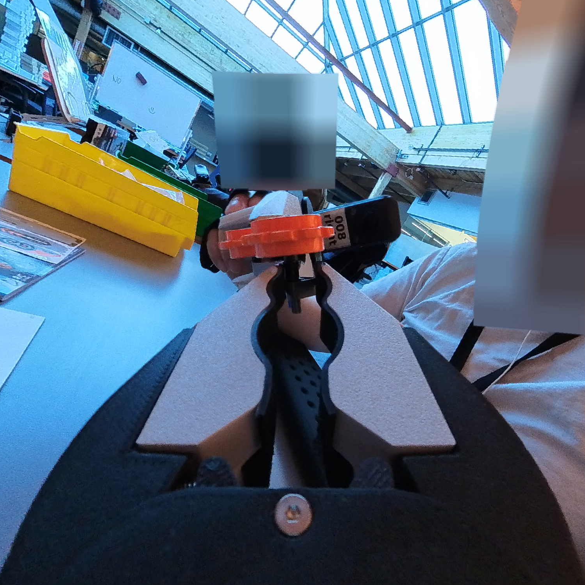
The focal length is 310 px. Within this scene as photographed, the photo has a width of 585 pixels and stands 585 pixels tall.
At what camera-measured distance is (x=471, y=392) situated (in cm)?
7.3

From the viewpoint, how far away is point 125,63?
3.293 metres

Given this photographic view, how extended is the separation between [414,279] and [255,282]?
41.3 cm

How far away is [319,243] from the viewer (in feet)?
0.434

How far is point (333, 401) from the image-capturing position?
72 millimetres

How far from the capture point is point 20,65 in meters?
3.969

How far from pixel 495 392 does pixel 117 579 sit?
1.194 ft

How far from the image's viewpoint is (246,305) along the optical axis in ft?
0.347

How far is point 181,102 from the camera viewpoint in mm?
3530

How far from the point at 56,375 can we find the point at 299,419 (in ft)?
0.661

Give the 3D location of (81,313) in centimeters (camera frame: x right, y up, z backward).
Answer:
(-20.7, -2.3, -32.1)

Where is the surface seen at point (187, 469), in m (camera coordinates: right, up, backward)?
(-0.020, -0.035, -0.062)

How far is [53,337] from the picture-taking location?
0.893 ft

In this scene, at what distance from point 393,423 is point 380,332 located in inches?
1.20

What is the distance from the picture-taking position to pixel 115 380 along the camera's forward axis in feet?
0.858

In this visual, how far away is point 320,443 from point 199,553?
0.860 feet

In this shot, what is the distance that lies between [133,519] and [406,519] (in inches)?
1.69

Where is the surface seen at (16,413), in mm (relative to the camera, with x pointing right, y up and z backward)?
(-168, -75, -199)
